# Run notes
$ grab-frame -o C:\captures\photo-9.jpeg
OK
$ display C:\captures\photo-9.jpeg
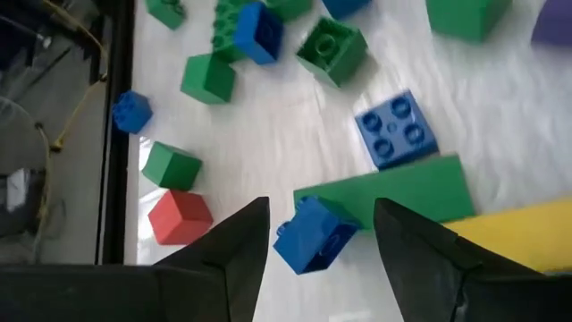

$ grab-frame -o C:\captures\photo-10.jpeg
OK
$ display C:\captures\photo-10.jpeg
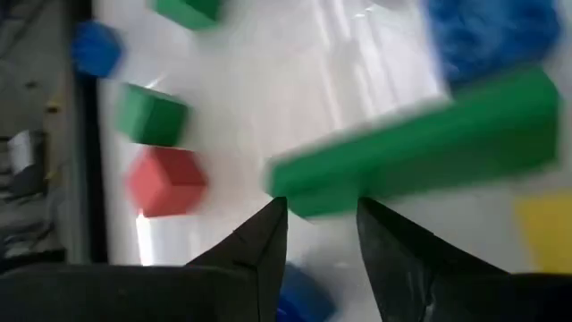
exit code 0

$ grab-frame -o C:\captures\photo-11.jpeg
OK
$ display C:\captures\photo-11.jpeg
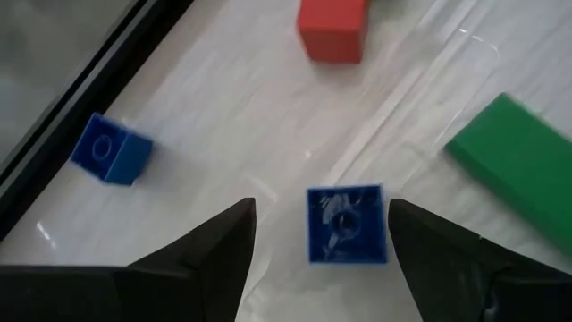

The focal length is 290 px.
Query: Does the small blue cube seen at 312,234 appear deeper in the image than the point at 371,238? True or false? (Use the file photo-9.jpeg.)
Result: false
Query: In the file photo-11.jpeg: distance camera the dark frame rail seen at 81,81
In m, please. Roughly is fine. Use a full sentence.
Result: The dark frame rail seen at 81,81 sits 0.2 meters from the camera.
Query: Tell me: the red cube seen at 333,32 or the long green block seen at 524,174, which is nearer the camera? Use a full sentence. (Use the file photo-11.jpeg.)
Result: The red cube seen at 333,32 and the long green block seen at 524,174 differ in depth, and the closer of them is the long green block.
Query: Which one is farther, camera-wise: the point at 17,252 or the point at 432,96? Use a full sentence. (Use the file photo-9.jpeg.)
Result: As for the point at 17,252 and the point at 432,96, the farther away is the point at 17,252.
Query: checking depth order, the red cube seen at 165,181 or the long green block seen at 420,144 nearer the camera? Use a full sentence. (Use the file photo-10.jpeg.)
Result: Looking at the red cube seen at 165,181 and the long green block seen at 420,144, what sits nearer the lens is the long green block.
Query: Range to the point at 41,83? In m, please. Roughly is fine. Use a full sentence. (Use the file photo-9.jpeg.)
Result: The estimated depth of the point at 41,83 from the camera is 3.2 meters.
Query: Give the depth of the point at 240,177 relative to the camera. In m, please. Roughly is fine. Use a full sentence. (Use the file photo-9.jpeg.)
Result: From where the picture was taken, the point at 240,177 is about 0.2 meters away.
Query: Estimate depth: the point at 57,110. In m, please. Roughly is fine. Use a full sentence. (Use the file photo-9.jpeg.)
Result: From the lens, the point at 57,110 is about 2.8 meters away.
